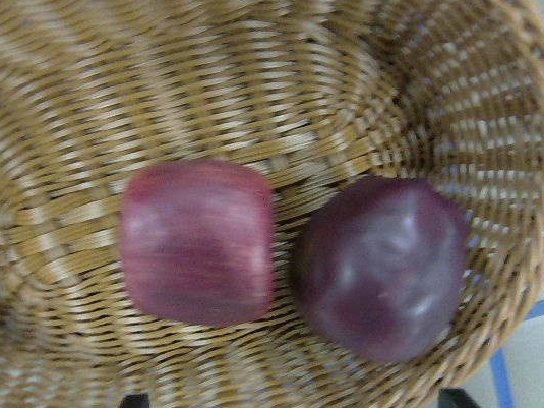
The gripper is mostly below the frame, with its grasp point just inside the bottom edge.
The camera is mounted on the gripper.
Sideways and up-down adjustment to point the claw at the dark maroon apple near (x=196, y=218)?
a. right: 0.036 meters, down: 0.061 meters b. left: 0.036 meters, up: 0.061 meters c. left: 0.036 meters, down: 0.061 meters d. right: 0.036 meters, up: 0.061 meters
b
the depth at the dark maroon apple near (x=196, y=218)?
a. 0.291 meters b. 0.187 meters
b
